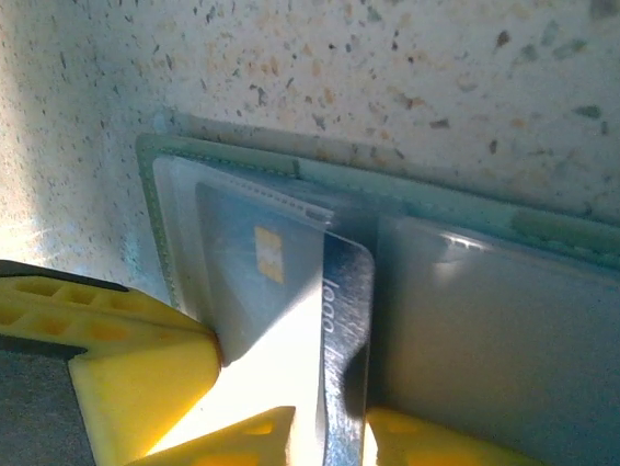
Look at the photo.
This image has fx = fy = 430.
my fingertips and the blue credit card near (345, 329), less than 1 centimeter apart? (yes/no) -> No.
